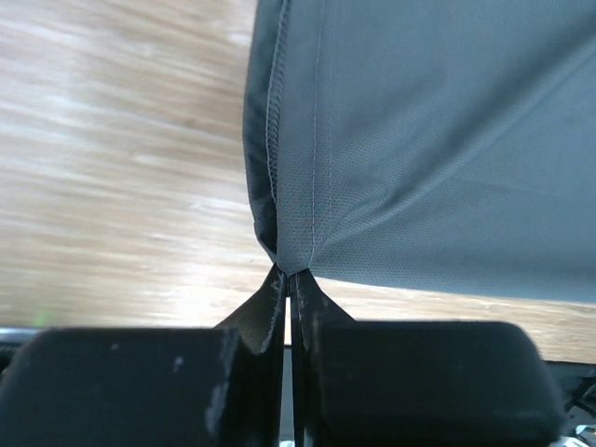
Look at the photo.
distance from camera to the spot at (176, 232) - 20.8 cm
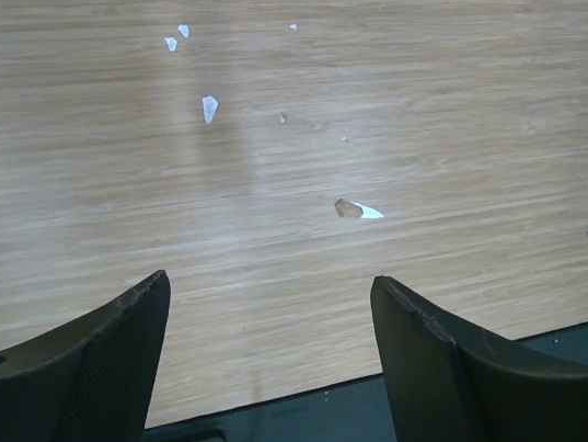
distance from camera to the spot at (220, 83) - 25.9 cm
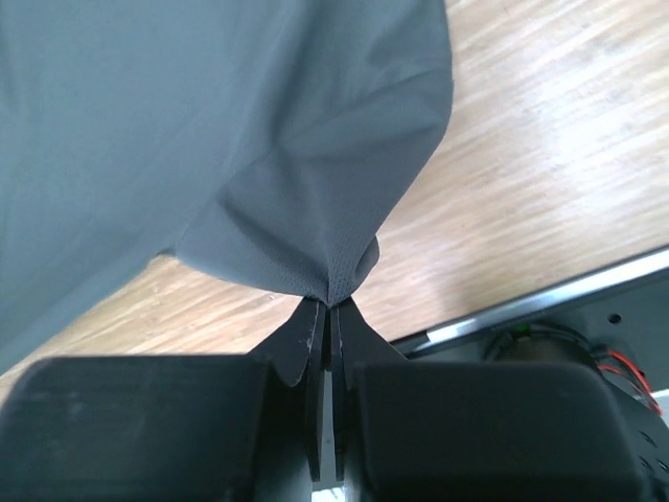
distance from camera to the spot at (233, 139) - 26.0 cm
